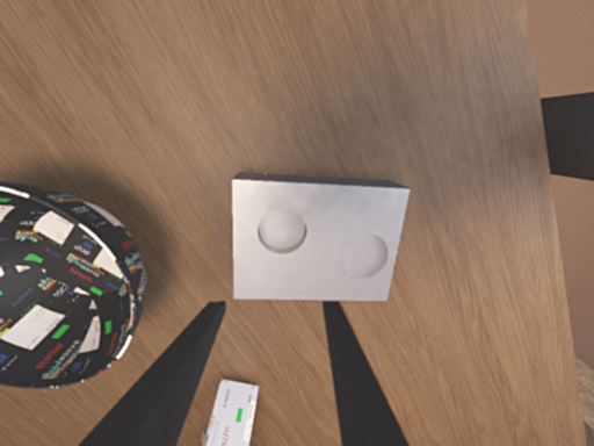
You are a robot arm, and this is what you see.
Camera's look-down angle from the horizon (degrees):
70°
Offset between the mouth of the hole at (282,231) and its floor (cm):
1.1 centimeters
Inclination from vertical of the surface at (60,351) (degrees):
20°
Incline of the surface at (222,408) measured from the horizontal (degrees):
64°
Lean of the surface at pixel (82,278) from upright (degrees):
90°
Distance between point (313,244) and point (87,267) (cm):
21.7 centimeters
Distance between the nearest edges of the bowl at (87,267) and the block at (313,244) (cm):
6.7 centimeters
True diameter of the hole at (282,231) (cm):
4.0 centimeters
